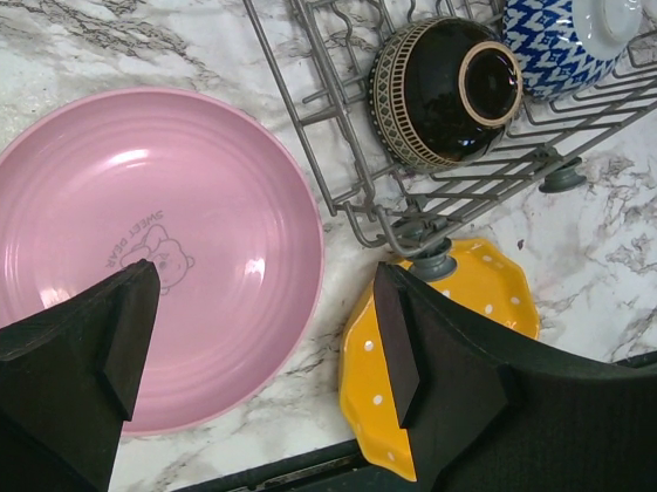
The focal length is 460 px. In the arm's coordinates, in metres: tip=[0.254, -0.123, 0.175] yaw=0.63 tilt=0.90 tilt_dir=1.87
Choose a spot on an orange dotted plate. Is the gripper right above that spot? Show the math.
Orange dotted plate: pixel (486, 284)
Where the gripper would land: (184, 237)
Gap right in the picture ≈ 0.253 m
Gap up in the picture ≈ -0.048 m
Picture right, in the arm's axes = (cos(yaw), sin(yaw)) = (cos(0.63), sin(0.63)) = (0.808, 0.589)
Picture up, in the arm's axes = (-sin(yaw), cos(yaw)) = (-0.589, 0.808)
Move = gap right × picture right + gap up × picture up = 0.253 × (0.808, 0.589) + (-0.048) × (-0.589, 0.808) = (0.233, 0.110) m
Goal = tip + move = (0.254, -0.123) + (0.233, 0.110) = (0.487, -0.013) m
Length of the move = √(0.233² + 0.110²) = 0.258 m
Lined up (within 0.02 m)? 0.258 ≥ 0.02, so no
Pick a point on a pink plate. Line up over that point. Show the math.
Pink plate: pixel (161, 175)
Where the gripper would land: (184, 237)
Gap right in the picture ≈ -0.014 m
Gap up in the picture ≈ 0.039 m
Picture right, in the arm's axes = (cos(yaw), sin(yaw)) = (cos(0.63), sin(0.63)) = (0.808, 0.589)
Picture up, in the arm's axes = (-sin(yaw), cos(yaw)) = (-0.589, 0.808)
Move = gap right × picture right + gap up × picture up = -0.014 × (0.808, 0.589) + 0.039 × (-0.589, 0.808) = (-0.034, 0.023) m
Goal = tip + move = (0.254, -0.123) + (-0.034, 0.023) = (0.220, -0.100) m
Length of the move = √((-0.034)² + 0.023²) = 0.041 m
Lined up before the move (within 0.02 m)? 0.041 ≥ 0.02, so no
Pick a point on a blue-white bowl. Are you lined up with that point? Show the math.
Blue-white bowl: pixel (572, 14)
Where the gripper would land: (184, 237)
Gap right in the picture ≈ 0.275 m
Gap up in the picture ≈ 0.161 m
Picture right, in the arm's axes = (cos(yaw), sin(yaw)) = (cos(0.63), sin(0.63)) = (0.808, 0.589)
Picture up, in the arm's axes = (-sin(yaw), cos(yaw)) = (-0.589, 0.808)
Move = gap right × picture right + gap up × picture up = 0.275 × (0.808, 0.589) + 0.161 × (-0.589, 0.808) = (0.127, 0.292) m
Goal = tip + move = (0.254, -0.123) + (0.127, 0.292) = (0.381, 0.169) m
Length of the move = √(0.127² + 0.292²) = 0.318 m
Lined up (within 0.02 m)? 0.318 ≥ 0.02, so no
